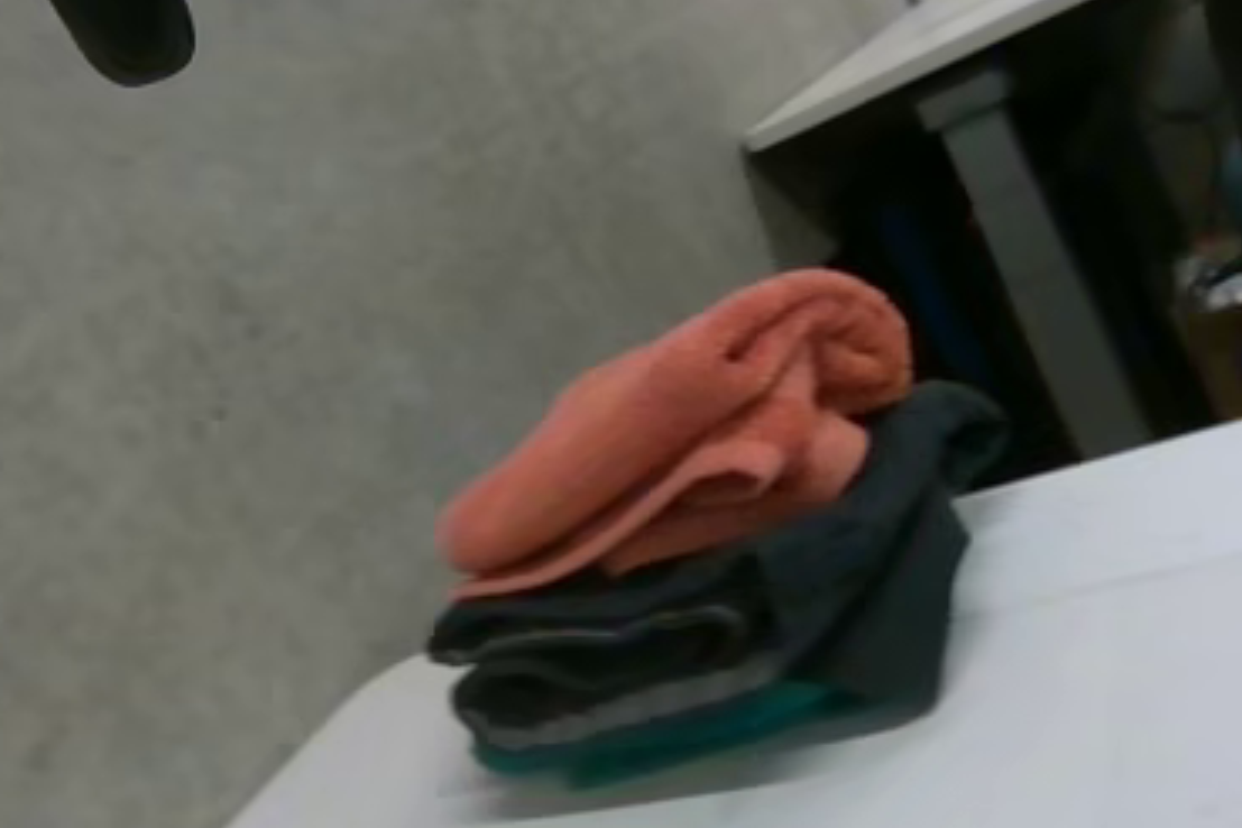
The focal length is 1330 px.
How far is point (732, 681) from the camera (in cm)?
52.5
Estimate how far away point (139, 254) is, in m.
0.865
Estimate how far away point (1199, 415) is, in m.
1.788
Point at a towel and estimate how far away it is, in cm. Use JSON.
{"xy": [705, 435], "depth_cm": 52.7}
